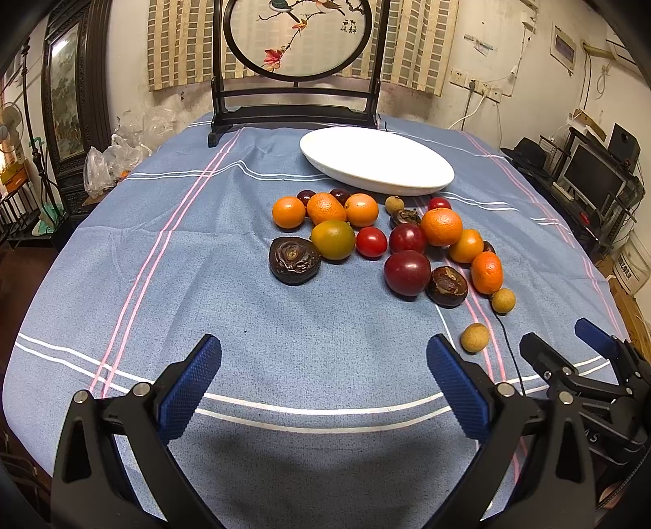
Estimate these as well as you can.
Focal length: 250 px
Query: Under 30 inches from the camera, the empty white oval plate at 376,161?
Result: Yep.
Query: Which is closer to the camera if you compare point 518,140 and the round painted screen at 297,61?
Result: The round painted screen at 297,61 sits closer.
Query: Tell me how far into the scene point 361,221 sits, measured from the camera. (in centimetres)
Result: I'd estimate 26 centimetres.
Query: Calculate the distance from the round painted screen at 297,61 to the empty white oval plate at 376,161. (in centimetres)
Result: ~28 centimetres
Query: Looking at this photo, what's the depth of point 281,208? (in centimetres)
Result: Somewhere near 25 centimetres.
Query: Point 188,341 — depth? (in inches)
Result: I'd estimate 7 inches.
